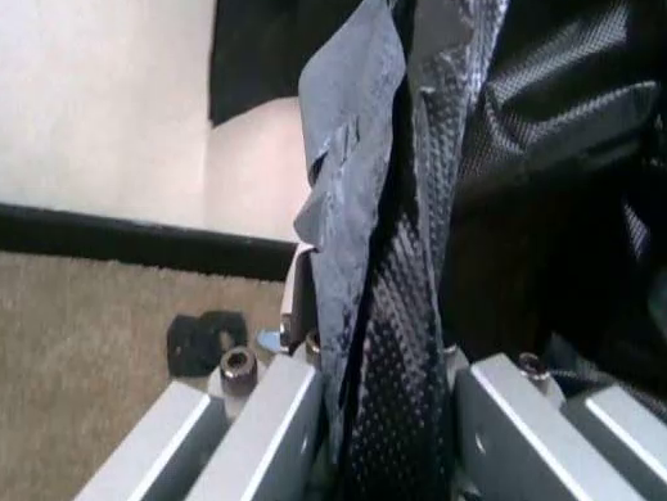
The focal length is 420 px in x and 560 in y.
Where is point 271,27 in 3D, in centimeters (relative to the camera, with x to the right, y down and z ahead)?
(-4.8, -13.0, 31.9)

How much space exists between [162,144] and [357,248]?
374 mm

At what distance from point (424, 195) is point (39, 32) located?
0.376m

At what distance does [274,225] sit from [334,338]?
1.371 ft

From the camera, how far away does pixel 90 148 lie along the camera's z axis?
396mm

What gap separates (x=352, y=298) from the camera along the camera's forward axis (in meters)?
0.092

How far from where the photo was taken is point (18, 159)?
0.387 m

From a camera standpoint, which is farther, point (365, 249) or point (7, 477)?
point (7, 477)

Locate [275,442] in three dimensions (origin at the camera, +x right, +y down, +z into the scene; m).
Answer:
(-0.010, 0.025, 0.072)

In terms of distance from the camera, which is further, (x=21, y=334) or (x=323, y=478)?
(x=21, y=334)

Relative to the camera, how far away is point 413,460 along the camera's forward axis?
8.8 cm

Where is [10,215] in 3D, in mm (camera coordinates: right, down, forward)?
(-335, -27, 417)

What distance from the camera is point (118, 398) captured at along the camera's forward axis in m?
0.404

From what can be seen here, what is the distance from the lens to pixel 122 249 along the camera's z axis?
1.541 feet

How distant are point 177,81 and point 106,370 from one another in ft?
0.749

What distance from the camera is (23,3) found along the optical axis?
314 mm

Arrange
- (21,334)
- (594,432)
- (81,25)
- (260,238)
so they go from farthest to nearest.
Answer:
(260,238) > (21,334) > (81,25) > (594,432)

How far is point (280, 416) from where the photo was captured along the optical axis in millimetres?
77

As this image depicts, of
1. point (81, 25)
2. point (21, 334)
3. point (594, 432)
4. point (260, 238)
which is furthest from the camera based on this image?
point (260, 238)

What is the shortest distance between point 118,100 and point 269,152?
0.149 meters

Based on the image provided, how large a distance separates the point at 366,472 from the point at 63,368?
0.416 m

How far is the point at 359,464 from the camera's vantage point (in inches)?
3.52
